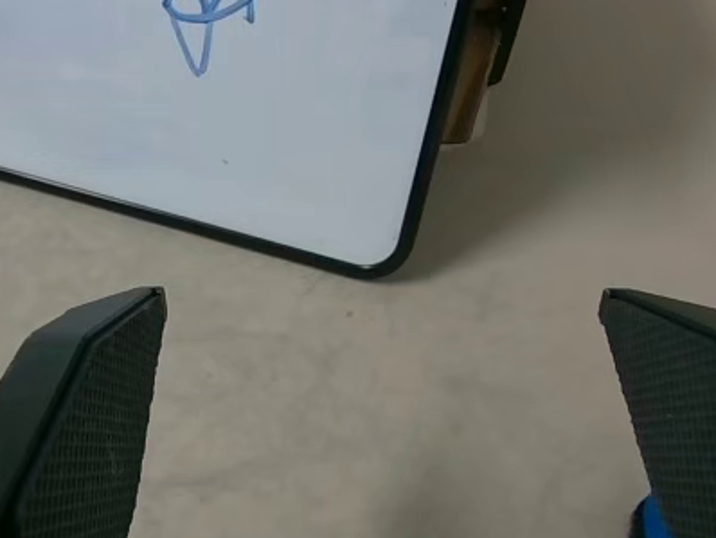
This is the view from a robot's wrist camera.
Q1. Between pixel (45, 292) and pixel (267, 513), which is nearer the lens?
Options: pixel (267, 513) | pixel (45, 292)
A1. pixel (267, 513)

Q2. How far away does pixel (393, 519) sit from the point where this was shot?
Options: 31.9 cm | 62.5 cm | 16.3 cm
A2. 16.3 cm

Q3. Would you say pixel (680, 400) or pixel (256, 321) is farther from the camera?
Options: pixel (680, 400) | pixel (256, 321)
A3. pixel (256, 321)

